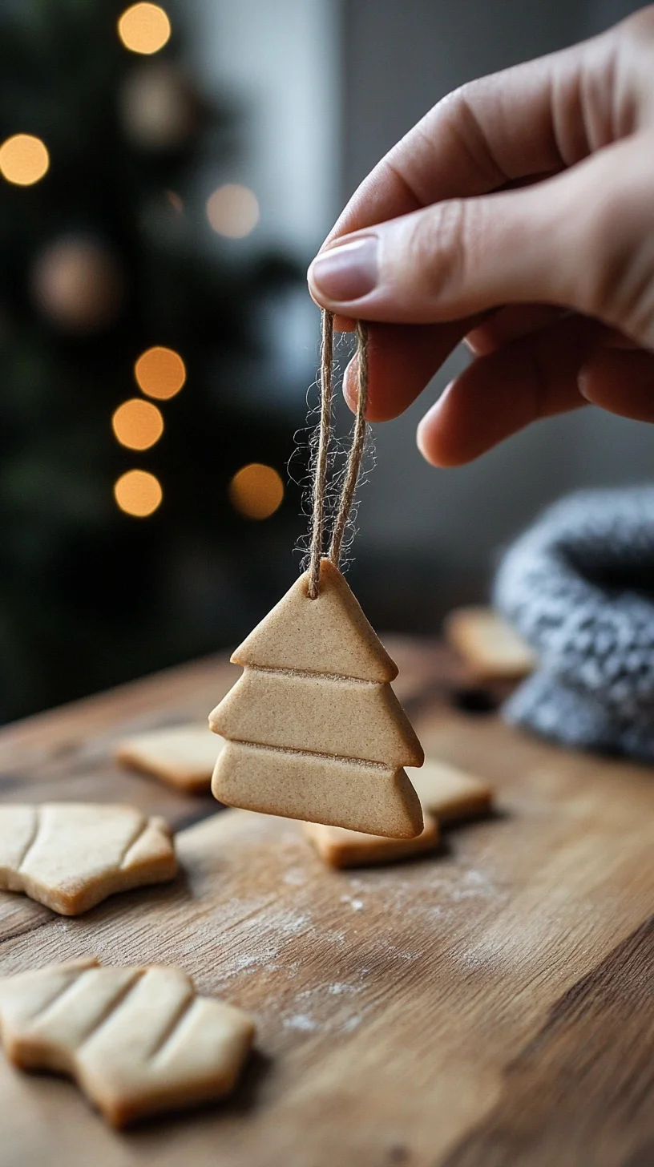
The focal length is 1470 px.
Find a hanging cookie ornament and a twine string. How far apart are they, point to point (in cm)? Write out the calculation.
Hanging cookie ornament: at (321, 682), depth: about 30.4 cm
Twine string: at (324, 452), depth: about 29.8 cm
Offset in the image plane: about 4.7 cm
Depth offset = 30.4 - 29.8 = 0.6 cm
Distance = sqrt(offset in the image plane^2 + depth offset^2) = sqrt(4.7^2 + 0.6^2) = 4.7 cm
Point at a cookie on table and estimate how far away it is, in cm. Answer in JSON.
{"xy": [436, 805], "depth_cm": 36.7}
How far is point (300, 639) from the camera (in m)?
0.31
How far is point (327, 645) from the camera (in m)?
0.30
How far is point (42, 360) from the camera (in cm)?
54.5
